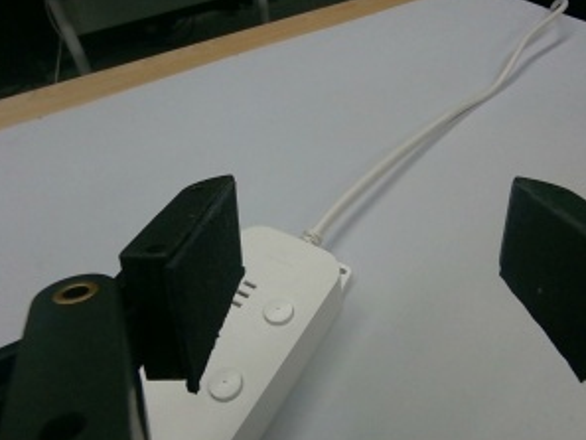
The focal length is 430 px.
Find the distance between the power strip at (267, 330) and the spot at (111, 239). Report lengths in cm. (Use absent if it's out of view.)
Estimated: 15.1 centimetres.
